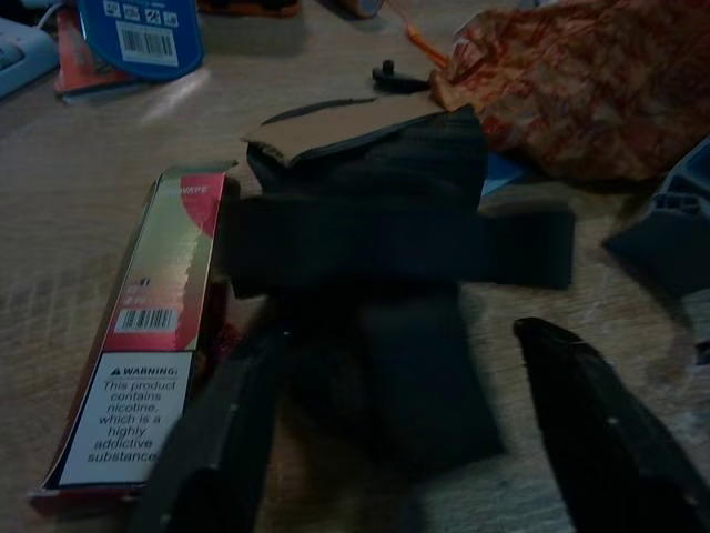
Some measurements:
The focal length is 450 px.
[request] Distance between the flat printed carton at column 144, row 333 and pixel column 352, row 244 please
[reply] 7.9 cm
[request] How far away does the flat printed carton at column 144, row 333 sit from the point where this was shot?
[reply] 14.0 cm
[request] Estimate depth: pixel column 409, row 244.
[reply] 10.7 cm
[request] How much is the distance from pixel column 108, row 82 to pixel column 543, row 239?
[reply] 26.6 cm
[request] closer one? pixel column 525, row 159 / pixel column 184, row 293
[reply] pixel column 184, row 293
